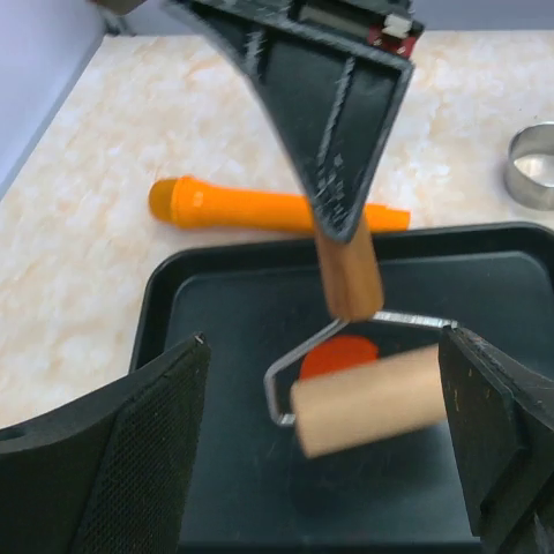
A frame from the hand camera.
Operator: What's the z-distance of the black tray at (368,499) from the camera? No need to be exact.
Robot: It's about 0.33m away.
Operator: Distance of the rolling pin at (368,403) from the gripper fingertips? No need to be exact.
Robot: 0.12m.
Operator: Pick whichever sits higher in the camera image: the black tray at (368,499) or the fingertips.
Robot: In the camera image, the fingertips appear higher than the black tray at (368,499).
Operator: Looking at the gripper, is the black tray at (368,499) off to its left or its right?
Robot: Right, judging by the image.
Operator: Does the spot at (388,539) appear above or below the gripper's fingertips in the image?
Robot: The spot at (388,539) appears below the gripper's fingertips in the image.
